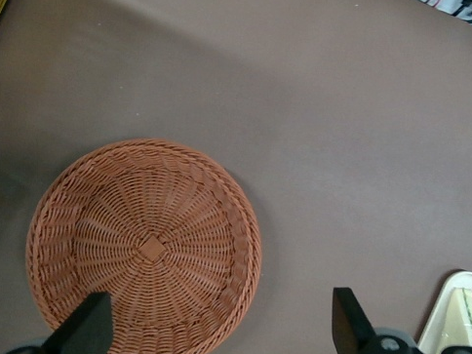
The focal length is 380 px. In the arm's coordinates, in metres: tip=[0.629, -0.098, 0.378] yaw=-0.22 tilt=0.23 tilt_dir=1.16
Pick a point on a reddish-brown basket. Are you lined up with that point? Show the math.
Reddish-brown basket: pixel (143, 222)
Spot straight below the gripper: (255, 222)
Offset right in the picture: about -0.154 m
Offset up in the picture: about -0.002 m
Picture right, in the arm's axes = (cos(yaw), sin(yaw)) = (cos(-0.22), sin(-0.22)) = (0.976, -0.218)
Picture up, in the arm's axes = (-sin(yaw), cos(yaw)) = (0.218, 0.976)
Move = offset right * picture right + offset up * picture up = -0.154 * (0.976, -0.218) + (-0.002) * (0.218, 0.976) = (-0.151, 0.032) m
Goal = tip + move = (0.629, -0.098) + (-0.151, 0.032) = (0.478, -0.066) m
Length of the move = sqrt((-0.151)^2 + 0.032^2) = 0.154 m
Lined up (within 0.02 m)? 0.154 >= 0.02, so no
